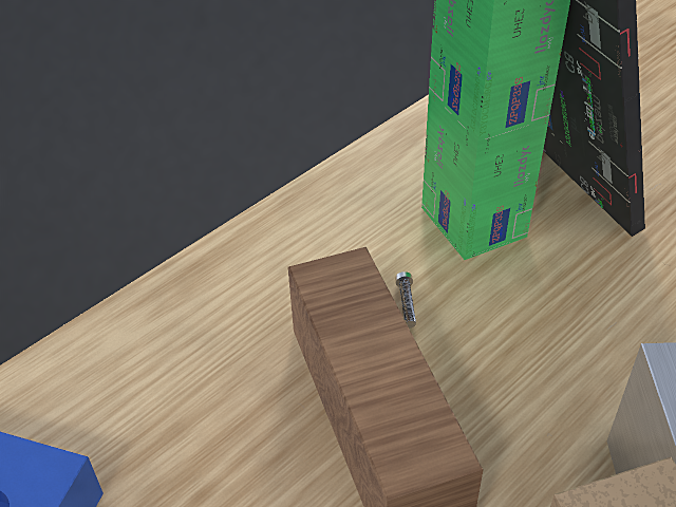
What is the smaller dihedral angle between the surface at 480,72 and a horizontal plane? Approx. 90°
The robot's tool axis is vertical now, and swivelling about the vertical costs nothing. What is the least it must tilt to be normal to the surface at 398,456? Approx. 0°
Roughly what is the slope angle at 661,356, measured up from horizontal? Approx. 0°
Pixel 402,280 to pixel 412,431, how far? Approx. 129 mm
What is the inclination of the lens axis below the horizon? Approx. 45°
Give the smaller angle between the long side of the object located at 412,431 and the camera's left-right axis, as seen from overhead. Approx. 71°
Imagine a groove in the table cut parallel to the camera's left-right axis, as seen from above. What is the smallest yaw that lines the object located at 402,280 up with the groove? Approx. 87°
